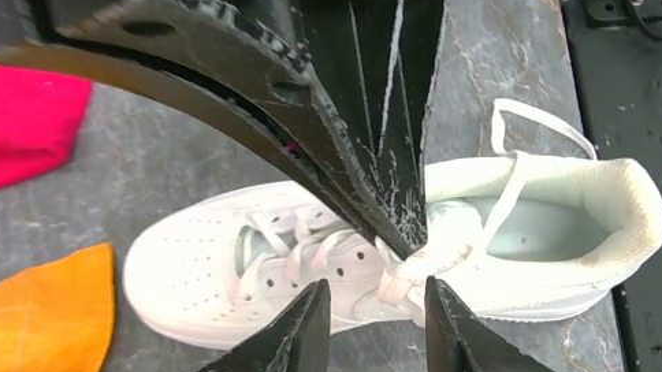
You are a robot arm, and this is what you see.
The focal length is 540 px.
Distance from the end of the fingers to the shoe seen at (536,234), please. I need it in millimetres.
180 millimeters.
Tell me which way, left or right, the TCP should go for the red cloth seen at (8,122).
Left.
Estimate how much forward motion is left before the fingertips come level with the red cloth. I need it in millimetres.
196 millimeters.
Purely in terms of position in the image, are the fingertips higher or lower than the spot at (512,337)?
Higher.
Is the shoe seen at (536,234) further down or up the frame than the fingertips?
Up.
